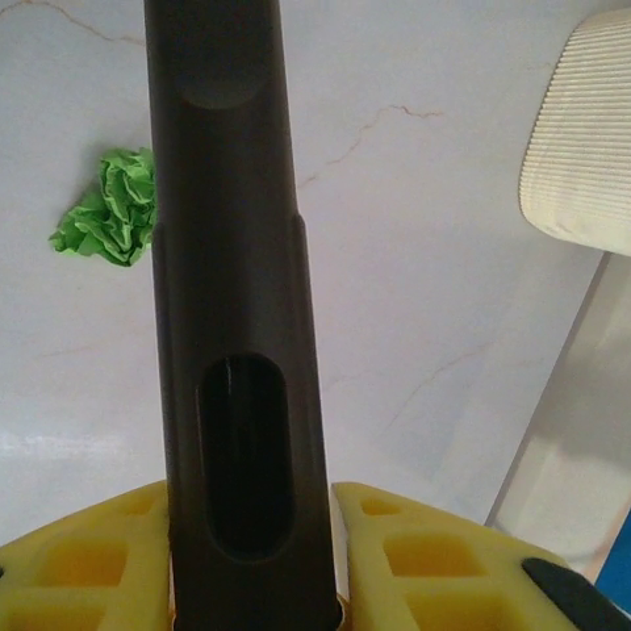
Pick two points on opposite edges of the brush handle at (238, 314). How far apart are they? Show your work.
Real size ≈ 2.3 cm
Edge pixels: (157, 320), (312, 310)
Apparent size = √((312 − 157)² + (320 − 310)²) = 155 px
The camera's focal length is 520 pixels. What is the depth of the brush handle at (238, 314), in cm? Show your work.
Depth = focal length × real size ÷ apparent size = 520 × 2.3 ÷ 155 = 7.7 cm
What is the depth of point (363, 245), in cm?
39.1
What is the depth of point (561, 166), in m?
0.453
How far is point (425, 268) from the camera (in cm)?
44.5
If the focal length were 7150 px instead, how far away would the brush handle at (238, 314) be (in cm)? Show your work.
Depth = focal length × real size ÷ apparent size = 7150 × 2.3 ÷ 155 = 106.1 cm
